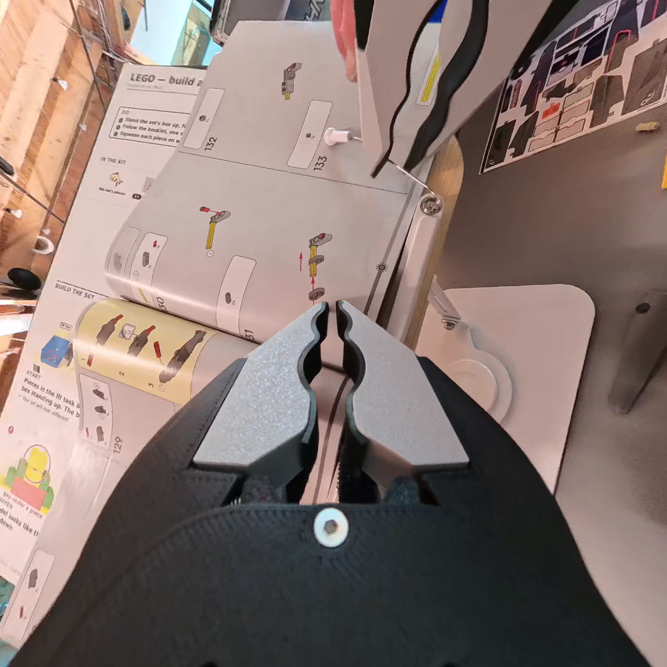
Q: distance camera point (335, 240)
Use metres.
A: 0.170 m
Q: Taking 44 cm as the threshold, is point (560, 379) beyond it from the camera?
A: no
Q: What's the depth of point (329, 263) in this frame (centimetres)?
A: 16.6 cm
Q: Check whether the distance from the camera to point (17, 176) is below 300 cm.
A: no
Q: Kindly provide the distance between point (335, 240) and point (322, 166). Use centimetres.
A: 5.9 cm
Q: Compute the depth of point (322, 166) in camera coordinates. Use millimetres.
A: 188 mm
